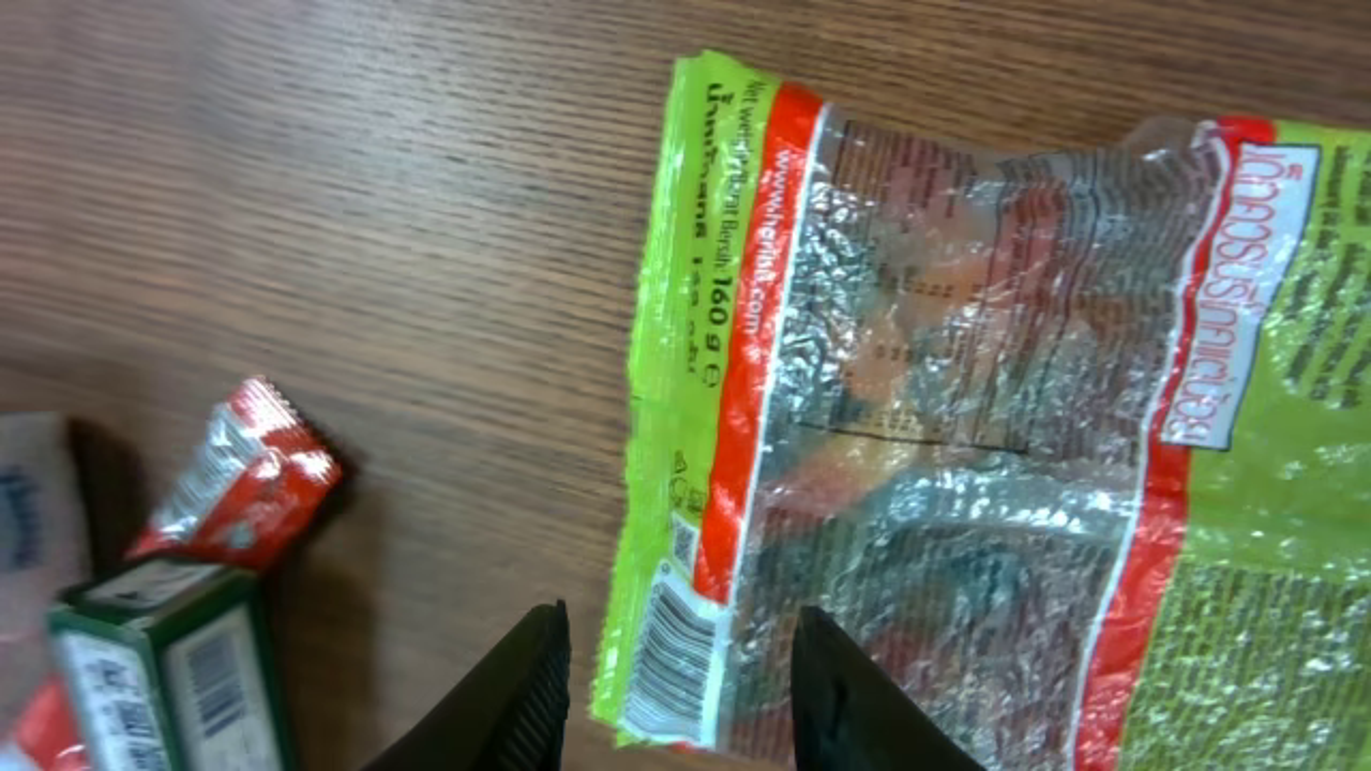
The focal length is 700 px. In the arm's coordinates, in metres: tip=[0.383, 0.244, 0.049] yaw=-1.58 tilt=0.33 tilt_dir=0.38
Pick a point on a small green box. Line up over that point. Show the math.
Small green box: pixel (159, 628)
Spot straight below the gripper: (715, 505)
Error right in the picture: about -0.110 m
Error up in the picture: about -0.021 m
Picture right, in the arm's axes = (cos(yaw), sin(yaw)) = (cos(-1.58), sin(-1.58)) = (-0.009, -1.000)
Picture up, in the arm's axes = (-sin(yaw), cos(yaw)) = (1.000, -0.009)
Move = error right * picture right + error up * picture up = -0.110 * (-0.009, -1.000) + (-0.021) * (1.000, -0.009) = (-0.020, 0.110) m
Target = tip + move = (0.383, 0.244) + (-0.020, 0.110) = (0.363, 0.354) m
Length of the move = sqrt((-0.020)^2 + 0.110^2) = 0.112 m
Lined up to begin with (within 0.02 m)? 0.112 >= 0.02, so no
